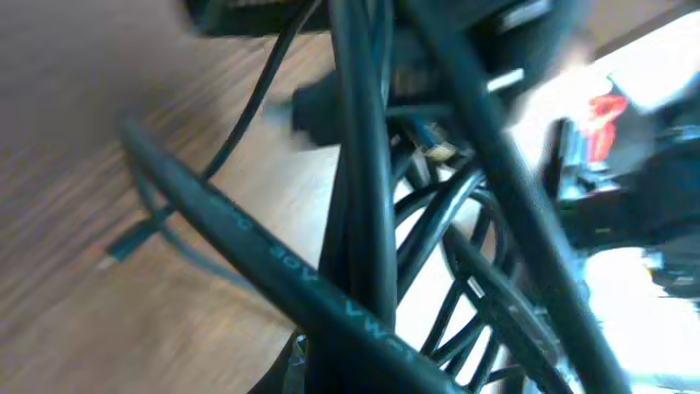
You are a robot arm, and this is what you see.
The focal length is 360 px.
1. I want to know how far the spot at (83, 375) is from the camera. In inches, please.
6.7 inches.
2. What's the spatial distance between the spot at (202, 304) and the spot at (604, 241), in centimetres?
38.5 centimetres.
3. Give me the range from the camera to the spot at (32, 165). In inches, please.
7.2 inches.
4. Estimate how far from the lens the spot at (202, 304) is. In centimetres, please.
20.7 centimetres.
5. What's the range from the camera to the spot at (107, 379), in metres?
0.175 metres.
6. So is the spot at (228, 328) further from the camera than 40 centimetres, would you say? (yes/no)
No.
